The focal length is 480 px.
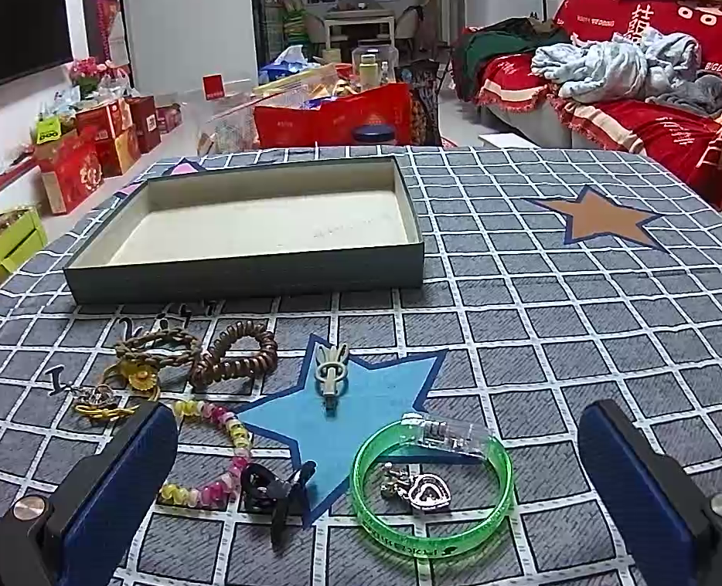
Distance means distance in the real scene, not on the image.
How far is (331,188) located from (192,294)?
0.22m

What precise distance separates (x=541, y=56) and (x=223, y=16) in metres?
3.77

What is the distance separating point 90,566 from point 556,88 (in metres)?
1.94

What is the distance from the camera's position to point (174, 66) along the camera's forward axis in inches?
172.46

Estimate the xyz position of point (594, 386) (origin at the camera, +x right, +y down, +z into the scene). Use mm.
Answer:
(137, 57, 255)

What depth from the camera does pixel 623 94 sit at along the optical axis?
1.35 m

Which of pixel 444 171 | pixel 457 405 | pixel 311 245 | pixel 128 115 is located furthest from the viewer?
pixel 128 115

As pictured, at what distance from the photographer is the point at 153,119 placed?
287.8cm

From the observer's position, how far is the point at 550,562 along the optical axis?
0.17 m

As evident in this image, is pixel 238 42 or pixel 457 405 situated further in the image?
pixel 238 42

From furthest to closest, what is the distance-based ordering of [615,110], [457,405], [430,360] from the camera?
[615,110] > [430,360] > [457,405]

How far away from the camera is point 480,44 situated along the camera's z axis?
8.593 ft

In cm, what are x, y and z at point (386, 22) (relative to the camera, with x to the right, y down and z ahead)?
(30.5, -337.3, 524.0)

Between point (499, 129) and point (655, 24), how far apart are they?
1.23 metres

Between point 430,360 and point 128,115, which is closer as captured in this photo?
point 430,360

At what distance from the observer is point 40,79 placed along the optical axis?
7.487ft

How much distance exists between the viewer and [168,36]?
420.5 cm

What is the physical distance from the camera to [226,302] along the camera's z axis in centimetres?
35.1

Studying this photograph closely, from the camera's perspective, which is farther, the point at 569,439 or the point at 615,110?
the point at 615,110

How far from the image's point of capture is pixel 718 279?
33.3 cm

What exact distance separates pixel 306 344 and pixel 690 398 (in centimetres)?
24.7

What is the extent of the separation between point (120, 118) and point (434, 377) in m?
2.87

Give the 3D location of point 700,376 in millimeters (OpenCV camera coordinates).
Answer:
(218, 57, 246)
